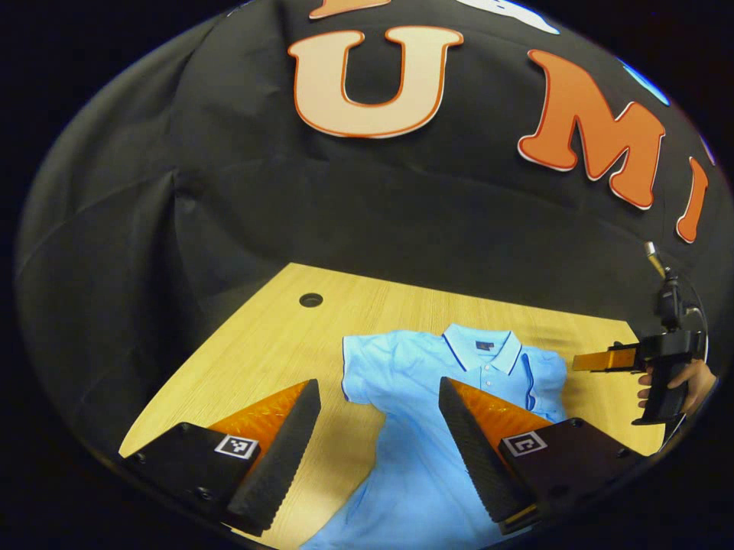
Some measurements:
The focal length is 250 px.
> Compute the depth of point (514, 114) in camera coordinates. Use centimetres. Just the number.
27.3
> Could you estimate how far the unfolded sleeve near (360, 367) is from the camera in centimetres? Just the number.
39.5
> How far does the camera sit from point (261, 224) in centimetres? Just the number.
54.7
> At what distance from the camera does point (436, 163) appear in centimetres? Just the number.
38.6
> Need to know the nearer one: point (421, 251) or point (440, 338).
point (440, 338)
